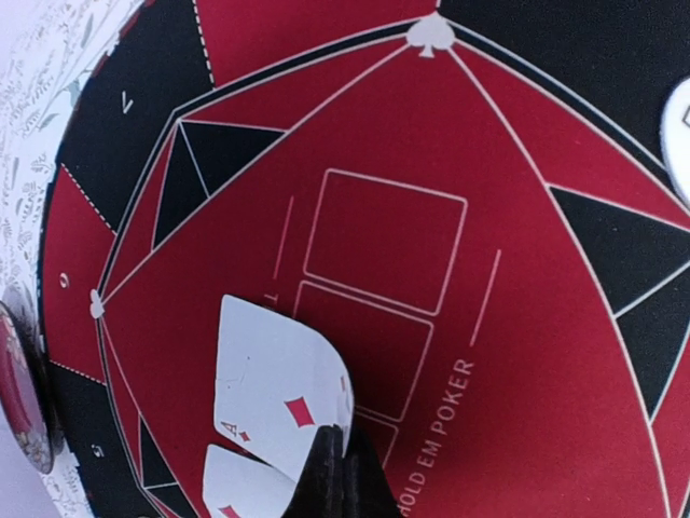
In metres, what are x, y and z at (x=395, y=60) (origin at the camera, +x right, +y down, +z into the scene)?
(0.017, -0.062, 0.106)

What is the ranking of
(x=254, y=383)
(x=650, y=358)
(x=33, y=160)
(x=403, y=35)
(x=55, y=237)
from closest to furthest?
(x=650, y=358)
(x=403, y=35)
(x=254, y=383)
(x=55, y=237)
(x=33, y=160)

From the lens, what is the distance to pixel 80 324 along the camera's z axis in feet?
0.588

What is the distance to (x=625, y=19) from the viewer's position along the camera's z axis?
0.076 m

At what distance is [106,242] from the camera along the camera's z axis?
16.4cm

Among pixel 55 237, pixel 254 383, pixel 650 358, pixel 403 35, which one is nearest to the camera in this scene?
pixel 650 358

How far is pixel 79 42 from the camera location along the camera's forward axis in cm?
18.9

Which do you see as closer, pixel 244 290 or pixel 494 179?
pixel 494 179

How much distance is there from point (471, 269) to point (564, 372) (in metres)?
0.042

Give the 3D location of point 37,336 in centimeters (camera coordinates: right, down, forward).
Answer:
(-23.8, 6.4, 21.4)

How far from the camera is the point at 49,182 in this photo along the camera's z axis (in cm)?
19.5

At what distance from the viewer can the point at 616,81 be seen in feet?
0.263

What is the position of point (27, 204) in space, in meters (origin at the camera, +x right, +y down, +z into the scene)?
(-0.250, -0.040, 0.216)

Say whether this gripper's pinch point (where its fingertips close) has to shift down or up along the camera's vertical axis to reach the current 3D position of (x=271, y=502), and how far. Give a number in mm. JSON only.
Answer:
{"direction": "down", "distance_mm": 47}

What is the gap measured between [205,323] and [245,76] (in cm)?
9.8

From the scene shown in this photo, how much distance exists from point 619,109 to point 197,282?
0.159 meters

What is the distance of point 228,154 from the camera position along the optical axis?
5.16 inches

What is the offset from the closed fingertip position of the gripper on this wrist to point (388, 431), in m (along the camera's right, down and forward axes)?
(0.015, 0.006, 0.016)

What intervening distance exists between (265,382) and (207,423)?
0.043 metres

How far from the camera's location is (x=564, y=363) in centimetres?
9.0

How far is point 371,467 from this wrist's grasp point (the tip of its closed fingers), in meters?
0.025

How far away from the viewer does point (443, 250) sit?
0.337 ft

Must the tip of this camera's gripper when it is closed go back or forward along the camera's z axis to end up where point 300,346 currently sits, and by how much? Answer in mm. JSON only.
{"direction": "forward", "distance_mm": 25}

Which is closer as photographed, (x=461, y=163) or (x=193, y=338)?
(x=461, y=163)

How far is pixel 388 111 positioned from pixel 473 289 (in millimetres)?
59

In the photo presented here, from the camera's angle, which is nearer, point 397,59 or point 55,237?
point 397,59

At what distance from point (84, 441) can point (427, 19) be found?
0.309 meters
